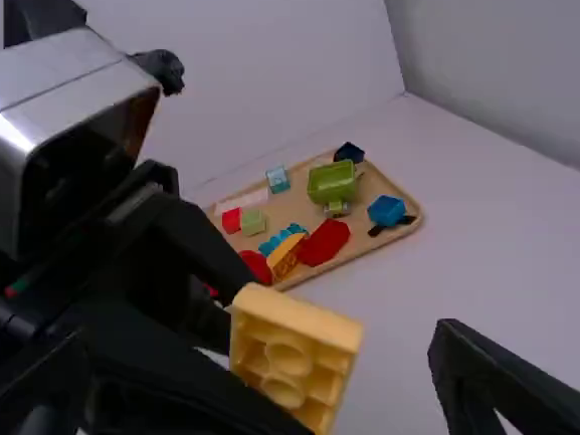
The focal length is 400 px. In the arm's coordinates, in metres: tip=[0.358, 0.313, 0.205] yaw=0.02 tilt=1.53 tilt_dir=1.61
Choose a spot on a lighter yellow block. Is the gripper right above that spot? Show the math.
Lighter yellow block: pixel (295, 349)
Where the gripper would land: (276, 368)
Error right in the picture ~ 0.006 m
Error up in the picture ~ 0.003 m
Picture right, in the arm's axes = (cos(yaw), sin(yaw)) = (cos(0.02), sin(0.02)) = (1.000, 0.020)
Picture up, in the arm's axes = (-sin(yaw), cos(yaw)) = (-0.020, 1.000)
Move = error right * picture right + error up * picture up = 0.006 * (1.000, 0.020) + 0.003 * (-0.020, 1.000) = (0.006, 0.003) m
Target = tip + move = (0.358, 0.313) + (0.006, 0.003) = (0.364, 0.316) m
Length of the move = sqrt(0.006**2 + 0.003**2) = 0.007 m
Lined up (within 0.02 m)? 0.007 < 0.02, so yes
